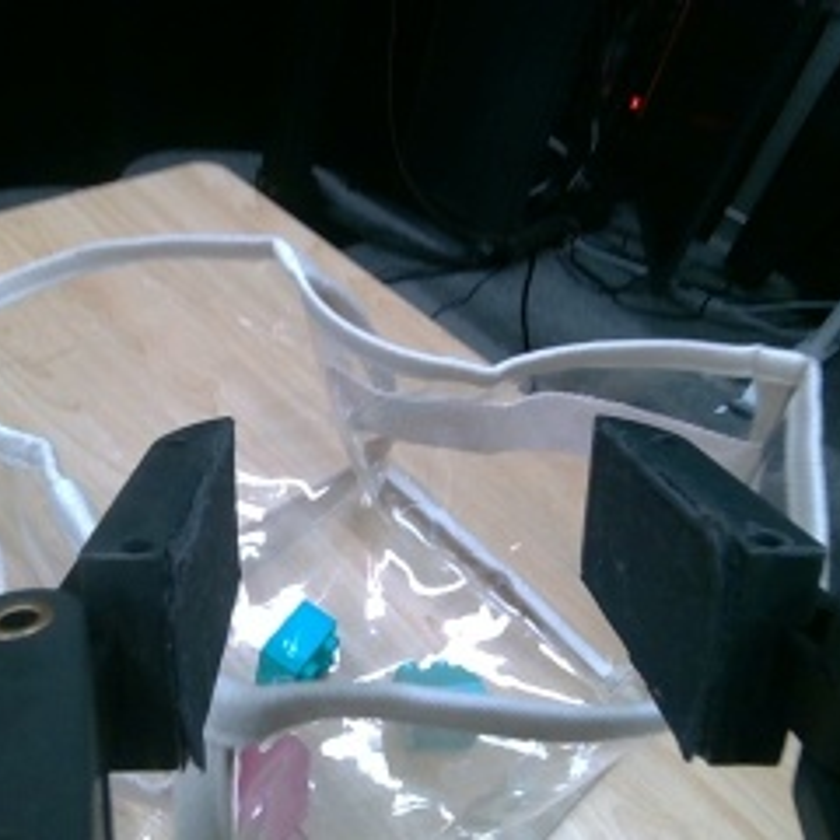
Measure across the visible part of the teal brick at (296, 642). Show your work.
Physical span ≈ 3.0 cm
Edge pixels: (267, 642), (337, 642)
Span in pixels = 337 − 267 = 70 px
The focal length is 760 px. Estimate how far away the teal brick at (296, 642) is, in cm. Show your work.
Distance = focal length × physical span ÷ span in pixels = 760 × 3.0 ÷ 70 = 32.6 cm
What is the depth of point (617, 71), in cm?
189.4
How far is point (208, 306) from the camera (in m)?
0.511
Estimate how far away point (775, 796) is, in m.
0.337
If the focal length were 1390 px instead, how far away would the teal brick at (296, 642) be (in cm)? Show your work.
Distance = focal length × physical span ÷ span in pixels = 1390 × 3.0 ÷ 70 = 59.6 cm
